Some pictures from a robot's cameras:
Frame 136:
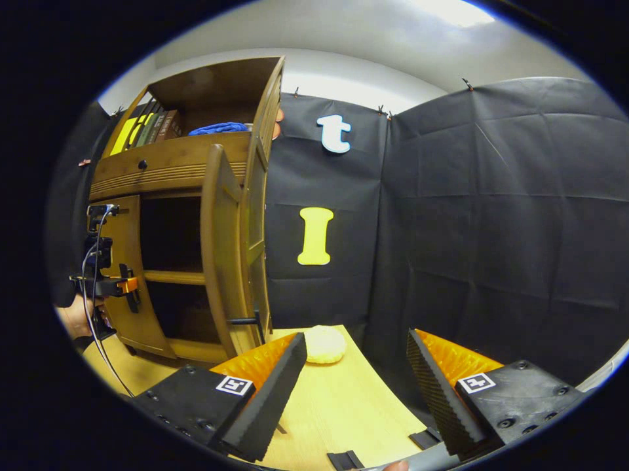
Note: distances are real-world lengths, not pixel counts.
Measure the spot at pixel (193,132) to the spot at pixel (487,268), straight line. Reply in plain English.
roughly 42.4 inches
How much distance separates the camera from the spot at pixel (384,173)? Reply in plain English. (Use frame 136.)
Around 44.7 inches.
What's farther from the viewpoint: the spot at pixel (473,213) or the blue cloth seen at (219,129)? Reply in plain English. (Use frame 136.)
The spot at pixel (473,213) is deeper.
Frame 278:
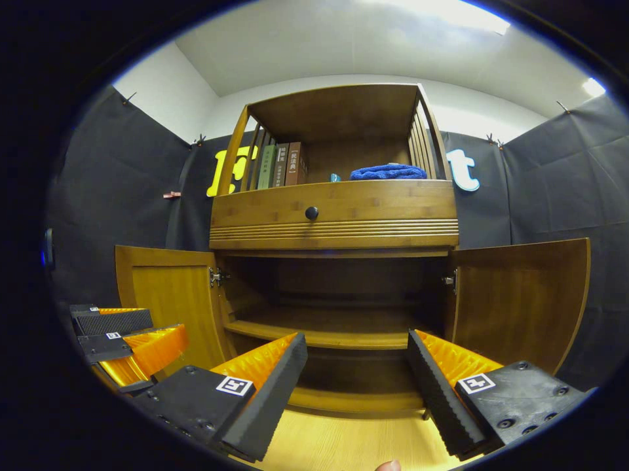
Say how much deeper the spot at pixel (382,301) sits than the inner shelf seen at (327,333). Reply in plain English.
9.1 inches, approximately.
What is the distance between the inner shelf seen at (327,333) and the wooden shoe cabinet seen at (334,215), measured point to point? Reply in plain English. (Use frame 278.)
Roughly 12.8 inches.
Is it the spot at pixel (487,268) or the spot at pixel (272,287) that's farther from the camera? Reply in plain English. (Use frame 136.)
The spot at pixel (272,287) is the more distant one.
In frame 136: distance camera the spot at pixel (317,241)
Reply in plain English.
About 42.1 inches from the camera.
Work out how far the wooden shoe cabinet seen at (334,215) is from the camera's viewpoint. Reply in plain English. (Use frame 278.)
15.7 inches, roughly.
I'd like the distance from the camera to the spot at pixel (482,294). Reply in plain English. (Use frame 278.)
It's roughly 9.0 inches from the lens.
